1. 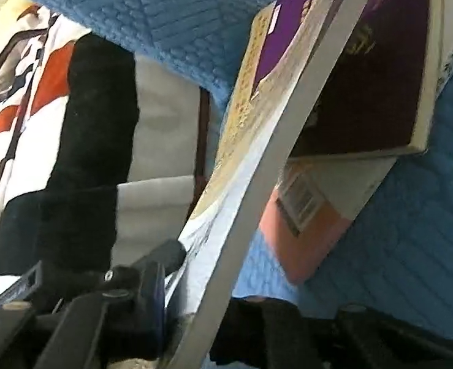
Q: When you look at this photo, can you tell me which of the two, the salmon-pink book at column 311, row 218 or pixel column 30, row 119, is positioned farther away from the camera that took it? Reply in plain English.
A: Farther: pixel column 30, row 119
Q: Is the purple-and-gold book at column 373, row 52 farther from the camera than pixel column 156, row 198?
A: No
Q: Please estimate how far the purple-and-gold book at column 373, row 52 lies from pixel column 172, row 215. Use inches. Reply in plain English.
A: About 9.7 inches.
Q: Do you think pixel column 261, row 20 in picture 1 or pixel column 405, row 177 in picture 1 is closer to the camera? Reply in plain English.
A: Should be pixel column 405, row 177 in picture 1.
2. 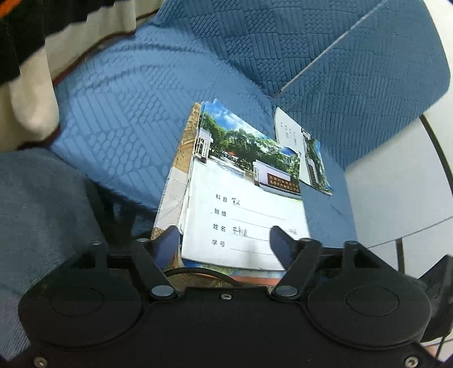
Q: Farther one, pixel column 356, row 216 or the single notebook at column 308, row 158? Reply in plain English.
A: I think pixel column 356, row 216.
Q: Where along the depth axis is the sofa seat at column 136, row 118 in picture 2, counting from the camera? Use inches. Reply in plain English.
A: Around 10.2 inches.
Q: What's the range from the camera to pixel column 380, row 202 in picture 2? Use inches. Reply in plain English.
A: 22.0 inches.
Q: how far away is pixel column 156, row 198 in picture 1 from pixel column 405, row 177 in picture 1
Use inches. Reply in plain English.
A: That's roughly 9.7 inches.
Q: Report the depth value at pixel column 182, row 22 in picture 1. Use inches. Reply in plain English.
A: 14.8 inches or so.
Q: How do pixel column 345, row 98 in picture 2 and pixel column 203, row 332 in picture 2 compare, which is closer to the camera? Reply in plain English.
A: Pixel column 203, row 332 in picture 2 is closer to the camera.
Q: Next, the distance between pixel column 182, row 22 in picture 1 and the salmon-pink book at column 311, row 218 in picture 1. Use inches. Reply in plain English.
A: It's about 8.2 inches.
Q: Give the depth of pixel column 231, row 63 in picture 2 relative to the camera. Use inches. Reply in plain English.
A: About 18.8 inches.
